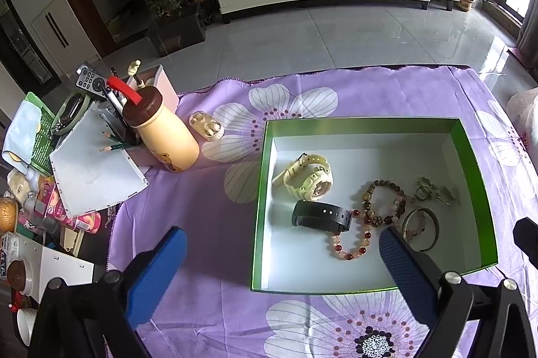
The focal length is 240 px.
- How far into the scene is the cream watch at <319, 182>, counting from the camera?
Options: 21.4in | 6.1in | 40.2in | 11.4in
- 11.4in
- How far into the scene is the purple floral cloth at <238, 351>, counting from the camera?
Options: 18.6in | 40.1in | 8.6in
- 8.6in
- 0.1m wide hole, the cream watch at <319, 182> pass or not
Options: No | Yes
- Yes
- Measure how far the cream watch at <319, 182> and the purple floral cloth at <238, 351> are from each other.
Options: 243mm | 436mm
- 243mm
